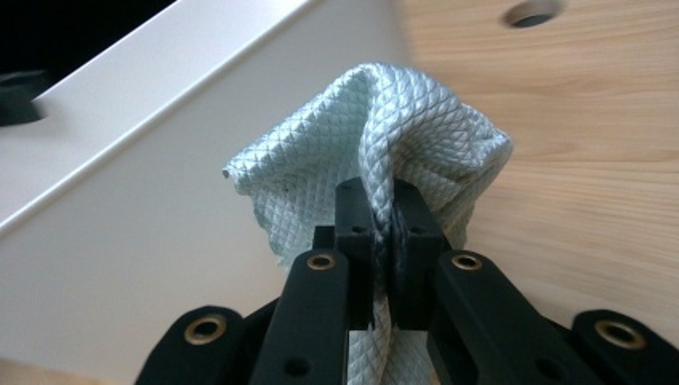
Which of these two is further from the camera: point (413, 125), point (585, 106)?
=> It would be point (585, 106).
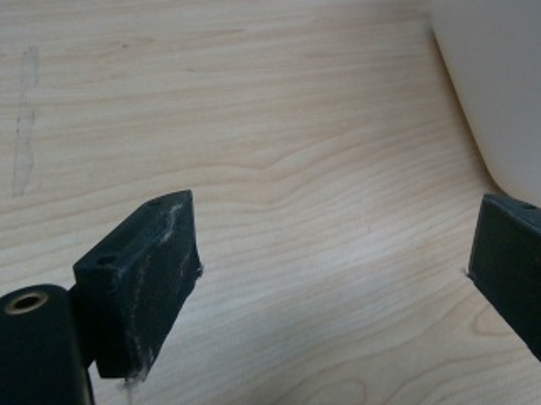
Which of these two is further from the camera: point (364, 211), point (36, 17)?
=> It would be point (36, 17).
